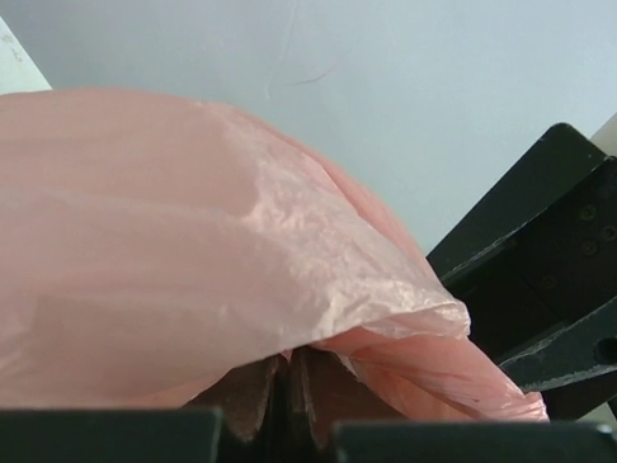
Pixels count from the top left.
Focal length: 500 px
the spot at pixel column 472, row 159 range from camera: 67.5 centimeters
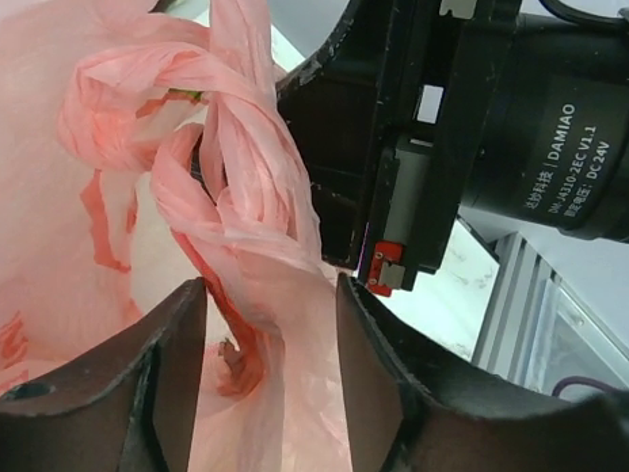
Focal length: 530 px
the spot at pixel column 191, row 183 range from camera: 15.5 centimeters
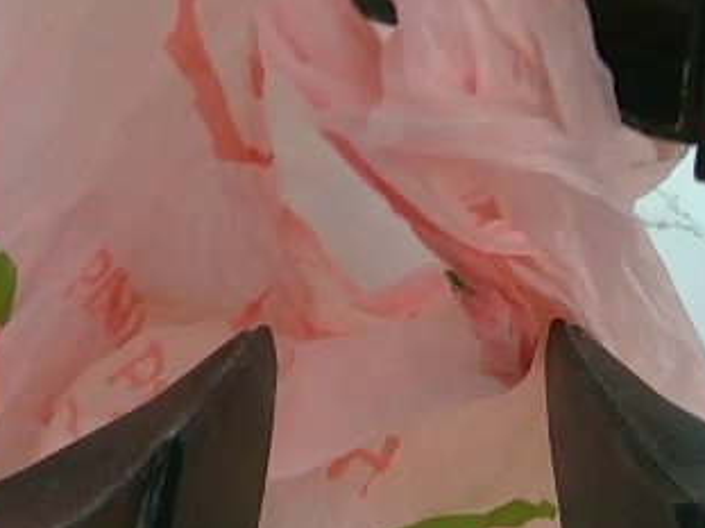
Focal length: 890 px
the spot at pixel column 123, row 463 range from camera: 9.1 centimeters
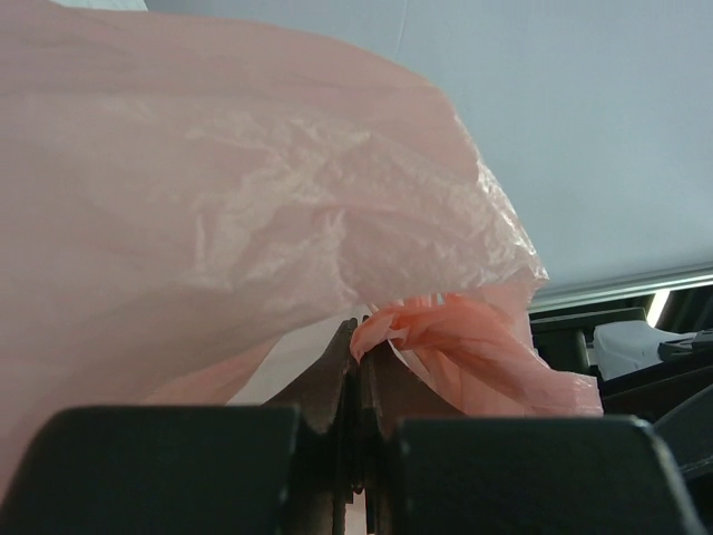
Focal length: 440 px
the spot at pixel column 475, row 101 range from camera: 59.4 centimeters
